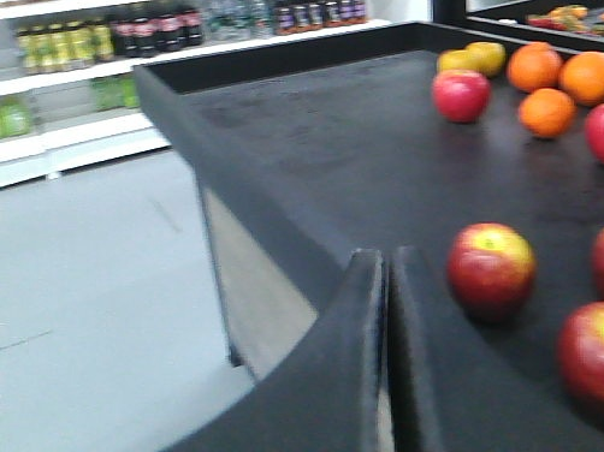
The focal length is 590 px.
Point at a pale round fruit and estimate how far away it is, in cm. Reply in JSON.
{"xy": [490, 52], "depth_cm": 122.4}
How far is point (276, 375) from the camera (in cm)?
7.2
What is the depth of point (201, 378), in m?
1.42
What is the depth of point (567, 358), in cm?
41.3
